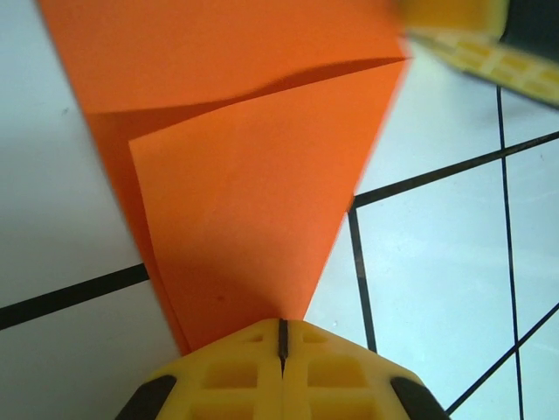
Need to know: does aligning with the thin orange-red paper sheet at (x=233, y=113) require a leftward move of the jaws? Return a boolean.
true
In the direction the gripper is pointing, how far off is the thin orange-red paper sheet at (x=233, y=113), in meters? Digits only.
0.017
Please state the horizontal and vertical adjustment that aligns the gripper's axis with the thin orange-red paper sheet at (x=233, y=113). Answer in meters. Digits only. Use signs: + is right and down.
-0.012, -0.056
